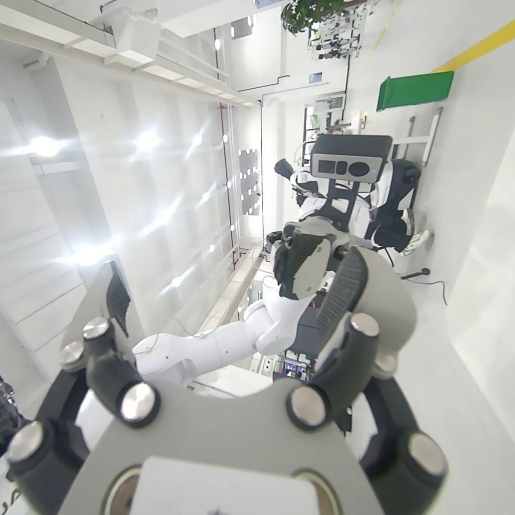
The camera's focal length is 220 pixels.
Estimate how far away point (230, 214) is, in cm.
908.6
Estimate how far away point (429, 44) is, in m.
2.203
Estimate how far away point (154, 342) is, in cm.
50.8
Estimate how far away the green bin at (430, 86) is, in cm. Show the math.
True size ~ 22.5 cm
Edges: (412, 75), (417, 103)
Size in pixels = sqrt((417 - 412)**2 + (103 - 75)**2) = 28 px
Depth = focal length * true size / size in pixels = 220 * 22.5 / 28 = 176.8 cm
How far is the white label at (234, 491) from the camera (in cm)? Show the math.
True size ~ 3.6 cm
Edges: (136, 491), (315, 491)
Size in pixels = 315 - 136 = 179 px
Depth = focal length * true size / size in pixels = 220 * 3.6 / 179 = 4.4 cm
